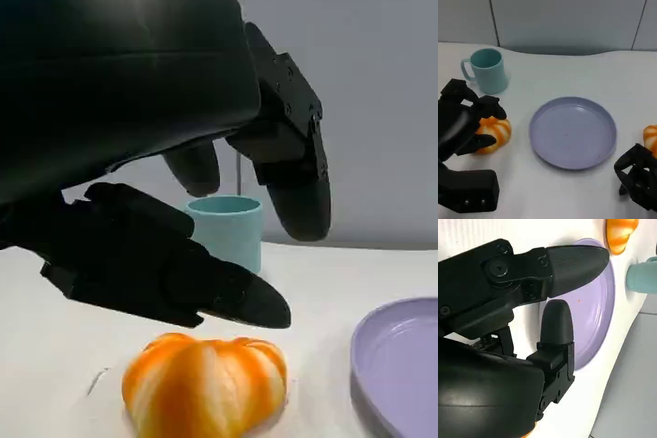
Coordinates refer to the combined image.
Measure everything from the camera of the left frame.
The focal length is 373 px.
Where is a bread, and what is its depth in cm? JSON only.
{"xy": [206, 386], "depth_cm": 20.7}
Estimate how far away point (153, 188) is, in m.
0.538
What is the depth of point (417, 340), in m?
0.298
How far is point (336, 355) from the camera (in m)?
0.296
